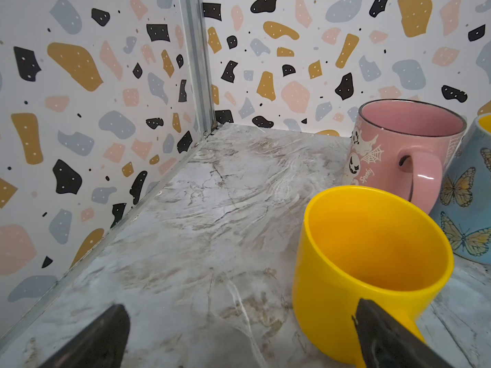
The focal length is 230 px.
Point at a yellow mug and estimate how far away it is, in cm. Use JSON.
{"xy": [374, 250], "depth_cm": 18.0}
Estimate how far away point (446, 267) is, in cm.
11.9
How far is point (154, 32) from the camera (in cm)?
37.9
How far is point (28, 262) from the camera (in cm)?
25.7
